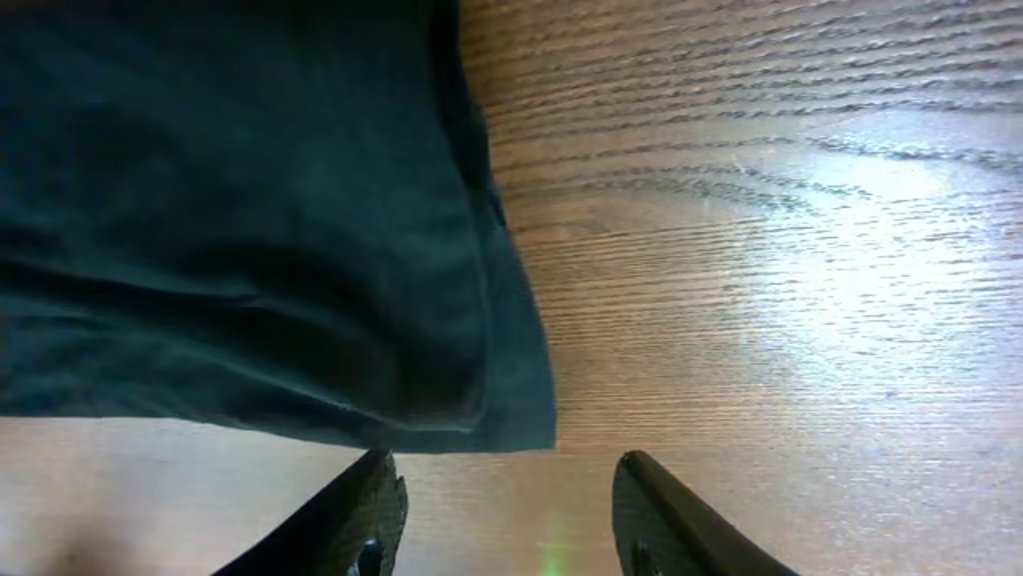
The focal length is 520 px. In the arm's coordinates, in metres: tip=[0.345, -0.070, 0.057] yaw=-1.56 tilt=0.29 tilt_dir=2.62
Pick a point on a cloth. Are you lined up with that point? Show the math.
Cloth: at (264, 279)
Where the gripper would land: (543, 263)
Error right in the picture ≈ -0.082 m
Error up in the picture ≈ -0.008 m
Picture right, in the arm's axes = (cos(yaw), sin(yaw)) = (cos(-1.56), sin(-1.56)) = (0.011, -1.000)
Picture up, in the arm's axes = (-sin(yaw), cos(yaw)) = (1.000, 0.011)
Move = error right × picture right + error up × picture up = -0.082 × (0.011, -1.000) + (-0.008) × (1.000, 0.011) = (-0.009, 0.082) m
Goal = tip + move = (0.345, -0.070) + (-0.009, 0.082) = (0.336, 0.012) m
Length of the move = √((-0.009)² + 0.082²) = 0.082 m
Lined up (within 0.02 m)? 0.082 ≥ 0.02, so no
